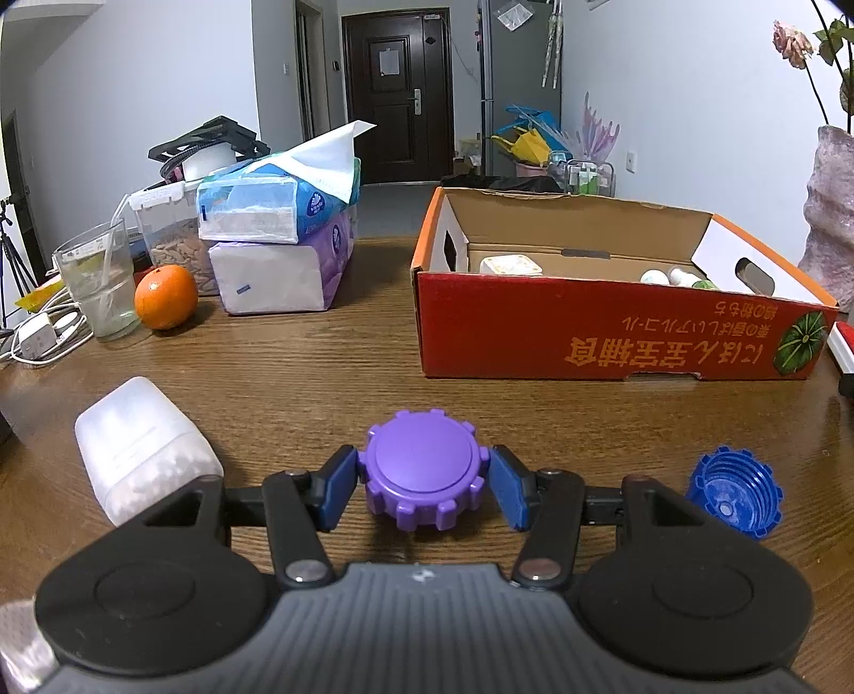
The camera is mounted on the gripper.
[request] What would the coordinates of the straw be in the camera's reference frame (x right, y down, z forward), in m?
[reply] (-0.305, -0.094, 0.286)
